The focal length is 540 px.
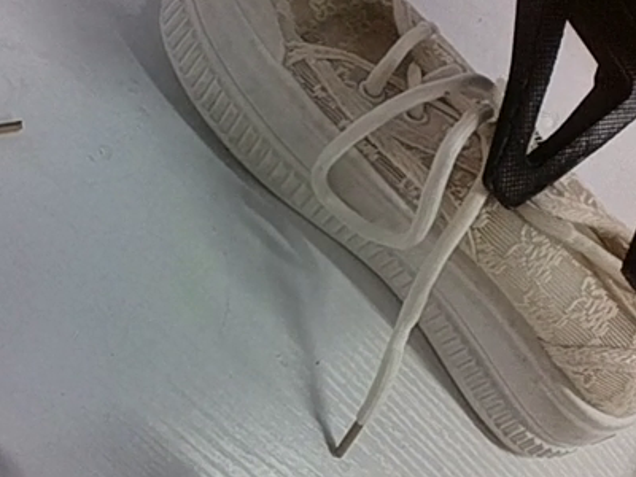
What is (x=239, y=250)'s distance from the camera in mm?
182

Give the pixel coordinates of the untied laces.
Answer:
[396, 107]

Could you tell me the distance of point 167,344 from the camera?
0.523 ft

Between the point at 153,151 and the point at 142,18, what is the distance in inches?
2.59

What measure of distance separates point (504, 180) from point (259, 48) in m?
0.08

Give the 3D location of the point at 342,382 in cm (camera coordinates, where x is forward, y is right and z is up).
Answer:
(17.9, 0.9, -4.8)

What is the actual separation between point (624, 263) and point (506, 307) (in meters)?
0.06

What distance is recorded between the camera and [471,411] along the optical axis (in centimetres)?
19.7

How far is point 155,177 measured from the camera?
17.9 centimetres

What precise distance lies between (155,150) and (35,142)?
0.04 metres

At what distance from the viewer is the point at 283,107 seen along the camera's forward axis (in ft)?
0.54

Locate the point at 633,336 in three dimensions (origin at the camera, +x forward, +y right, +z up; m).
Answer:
(0.149, 0.100, -0.030)

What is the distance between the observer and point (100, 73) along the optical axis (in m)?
0.18

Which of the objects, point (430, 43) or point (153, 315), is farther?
point (430, 43)

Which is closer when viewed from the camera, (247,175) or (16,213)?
(16,213)

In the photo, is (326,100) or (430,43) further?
(430,43)

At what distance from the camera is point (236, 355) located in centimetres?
16.7

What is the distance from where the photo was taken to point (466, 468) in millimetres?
187
